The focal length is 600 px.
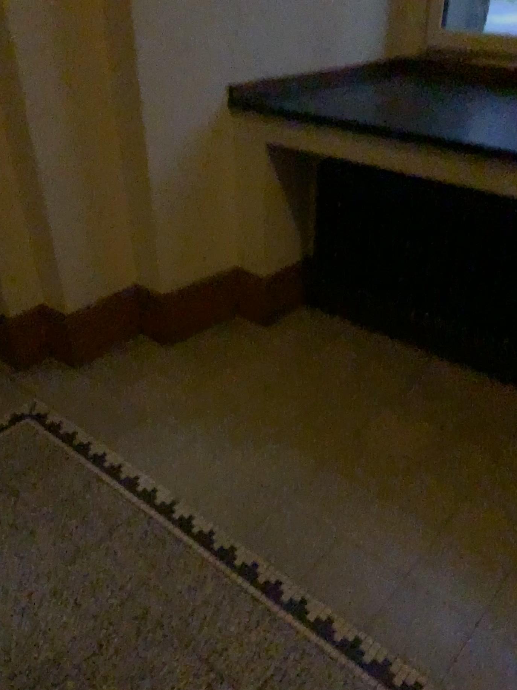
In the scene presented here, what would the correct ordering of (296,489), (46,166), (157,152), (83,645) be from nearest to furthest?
(83,645), (296,489), (46,166), (157,152)

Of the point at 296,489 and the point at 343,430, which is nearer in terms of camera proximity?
the point at 296,489

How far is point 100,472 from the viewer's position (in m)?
1.90

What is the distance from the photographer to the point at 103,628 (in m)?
1.46

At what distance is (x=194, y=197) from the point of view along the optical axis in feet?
7.75

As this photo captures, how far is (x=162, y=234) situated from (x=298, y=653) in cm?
158

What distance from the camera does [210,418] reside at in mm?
2120

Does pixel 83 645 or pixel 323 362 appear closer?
pixel 83 645

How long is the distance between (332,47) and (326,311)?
111 cm

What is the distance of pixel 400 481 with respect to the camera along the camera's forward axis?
187 centimetres

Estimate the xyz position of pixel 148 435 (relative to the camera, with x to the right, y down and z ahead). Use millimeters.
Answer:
(-371, 307, 2046)

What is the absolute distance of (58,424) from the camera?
82.6 inches

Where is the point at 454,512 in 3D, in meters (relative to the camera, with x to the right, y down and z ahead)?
(0.57, 0.49, 1.76)

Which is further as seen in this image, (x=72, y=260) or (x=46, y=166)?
(x=72, y=260)

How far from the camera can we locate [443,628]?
1.46 m

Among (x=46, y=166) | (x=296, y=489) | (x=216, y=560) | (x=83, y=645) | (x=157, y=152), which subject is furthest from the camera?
(x=157, y=152)

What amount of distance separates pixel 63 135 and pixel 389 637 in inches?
71.4

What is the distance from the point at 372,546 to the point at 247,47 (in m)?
1.79

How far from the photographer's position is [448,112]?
255 centimetres

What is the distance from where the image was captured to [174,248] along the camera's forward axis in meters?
2.42

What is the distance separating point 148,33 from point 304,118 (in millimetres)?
652

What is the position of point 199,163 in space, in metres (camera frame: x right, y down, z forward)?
(-0.23, -0.69, 2.31)

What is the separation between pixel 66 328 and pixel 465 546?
5.31ft
